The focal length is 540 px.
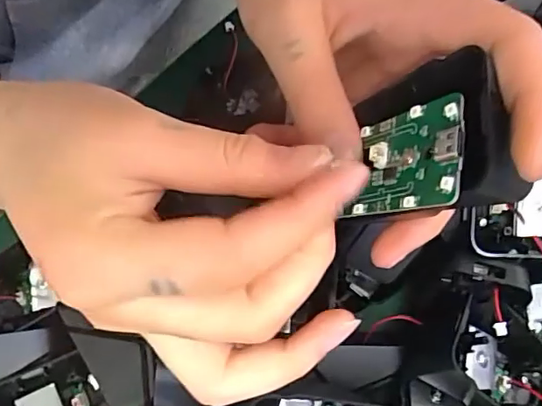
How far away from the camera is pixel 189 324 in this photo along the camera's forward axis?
159 millimetres

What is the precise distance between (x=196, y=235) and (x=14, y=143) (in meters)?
0.07

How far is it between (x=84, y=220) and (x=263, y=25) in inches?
3.54

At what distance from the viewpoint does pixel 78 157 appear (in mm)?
153

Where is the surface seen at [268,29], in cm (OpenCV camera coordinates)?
(-0.1, -5.8, 18.6)

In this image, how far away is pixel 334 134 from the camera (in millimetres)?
176

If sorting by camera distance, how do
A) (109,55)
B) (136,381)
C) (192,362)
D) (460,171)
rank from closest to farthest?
(460,171) < (192,362) < (136,381) < (109,55)

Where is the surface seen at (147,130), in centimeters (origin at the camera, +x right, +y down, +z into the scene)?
(-3.6, -2.1, 16.2)

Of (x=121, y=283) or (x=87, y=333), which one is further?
(x=87, y=333)

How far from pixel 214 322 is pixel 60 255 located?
0.05 meters

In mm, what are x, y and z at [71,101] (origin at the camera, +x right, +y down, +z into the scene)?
(-61, -31, 172)

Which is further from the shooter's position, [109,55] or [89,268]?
[109,55]

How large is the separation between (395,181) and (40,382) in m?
0.21

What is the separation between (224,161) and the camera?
0.16 meters

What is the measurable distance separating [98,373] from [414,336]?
0.15 m

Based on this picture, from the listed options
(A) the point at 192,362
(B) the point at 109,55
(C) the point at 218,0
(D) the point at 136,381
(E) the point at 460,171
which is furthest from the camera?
(C) the point at 218,0

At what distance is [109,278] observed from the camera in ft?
0.47

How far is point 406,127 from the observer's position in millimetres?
163

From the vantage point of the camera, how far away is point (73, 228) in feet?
0.48

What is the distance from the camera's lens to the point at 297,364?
170 mm

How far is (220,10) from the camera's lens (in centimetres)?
43.9

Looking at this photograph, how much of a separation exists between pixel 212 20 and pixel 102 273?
33.4 cm

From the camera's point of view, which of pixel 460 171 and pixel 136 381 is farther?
pixel 136 381
